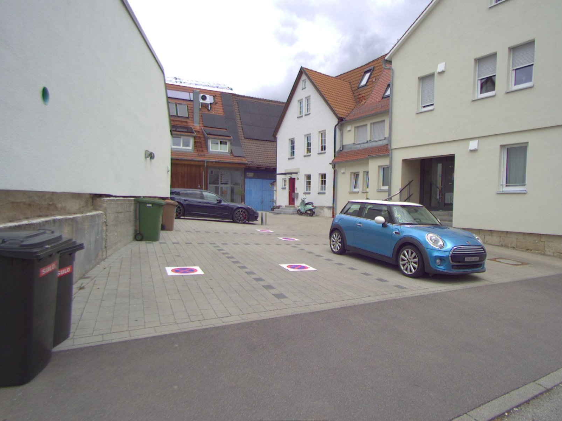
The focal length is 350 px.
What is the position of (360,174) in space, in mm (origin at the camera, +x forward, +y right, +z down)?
(19358, 4516, -1976)

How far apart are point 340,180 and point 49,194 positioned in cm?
1734

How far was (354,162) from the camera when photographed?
64.9ft

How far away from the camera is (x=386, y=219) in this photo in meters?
7.42

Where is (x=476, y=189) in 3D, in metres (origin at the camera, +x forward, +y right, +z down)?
(11.42, 6.58, -0.67)

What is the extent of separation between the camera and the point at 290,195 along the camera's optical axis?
25.9m

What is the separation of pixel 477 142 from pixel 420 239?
6.96m

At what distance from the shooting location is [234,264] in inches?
261

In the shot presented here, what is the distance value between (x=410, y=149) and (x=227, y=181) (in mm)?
21585

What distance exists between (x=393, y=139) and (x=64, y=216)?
12.5 m

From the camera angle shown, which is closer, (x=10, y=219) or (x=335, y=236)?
(x=10, y=219)

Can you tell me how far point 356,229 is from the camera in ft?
26.4

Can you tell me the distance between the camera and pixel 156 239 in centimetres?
881

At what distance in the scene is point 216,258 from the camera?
23.6 feet

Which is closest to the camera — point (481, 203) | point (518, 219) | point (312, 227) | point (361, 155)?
point (518, 219)

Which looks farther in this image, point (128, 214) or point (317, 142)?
point (317, 142)

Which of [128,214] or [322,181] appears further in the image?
[322,181]

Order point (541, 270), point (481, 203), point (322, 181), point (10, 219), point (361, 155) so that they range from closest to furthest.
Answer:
point (10, 219)
point (541, 270)
point (481, 203)
point (361, 155)
point (322, 181)

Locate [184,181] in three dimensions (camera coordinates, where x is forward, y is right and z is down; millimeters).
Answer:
(30819, -8483, -2471)

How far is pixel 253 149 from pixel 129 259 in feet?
93.3

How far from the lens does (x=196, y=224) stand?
42.1 feet

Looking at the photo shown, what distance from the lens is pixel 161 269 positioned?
5.86 meters

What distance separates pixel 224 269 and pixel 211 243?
9.42 ft
